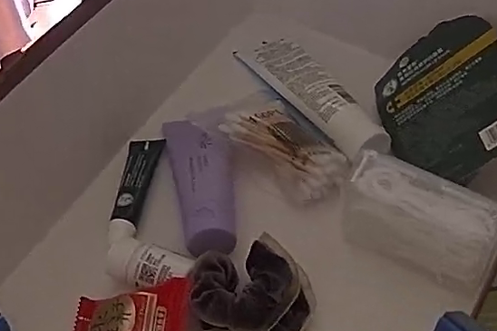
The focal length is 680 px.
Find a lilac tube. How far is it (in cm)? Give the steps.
Position in the image: (199, 155)
Edge pixels: (177, 192), (231, 180)
Apparent size = √((231 - 177)² + (192 - 180)²) = 55 px
Physical size ≈ 3.2 cm
Depth = focal length × physical size / apparent size = 680 × 3.2 / 55 = 39.6 cm
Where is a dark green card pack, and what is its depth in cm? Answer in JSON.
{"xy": [455, 106], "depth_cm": 38.4}
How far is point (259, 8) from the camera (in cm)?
51.3
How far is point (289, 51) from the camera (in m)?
0.475
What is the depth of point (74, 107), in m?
0.381
